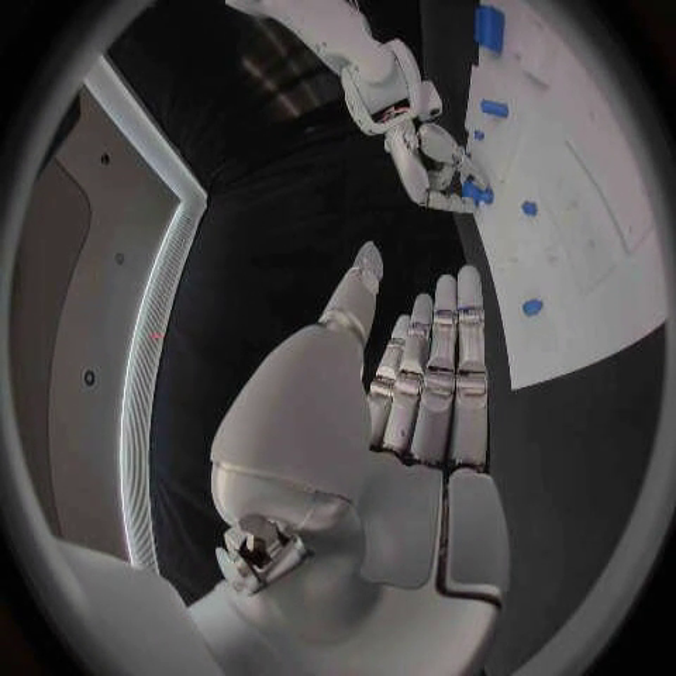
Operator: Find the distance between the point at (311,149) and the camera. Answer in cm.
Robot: roughly 92.9 cm
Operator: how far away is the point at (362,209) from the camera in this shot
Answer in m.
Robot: roughly 0.732 m
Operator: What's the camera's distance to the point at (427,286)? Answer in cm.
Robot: roughly 58.9 cm
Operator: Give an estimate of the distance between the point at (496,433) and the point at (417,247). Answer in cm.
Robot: roughly 55.3 cm
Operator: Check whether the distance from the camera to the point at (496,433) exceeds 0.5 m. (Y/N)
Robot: N
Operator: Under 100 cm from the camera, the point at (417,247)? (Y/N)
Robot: Y
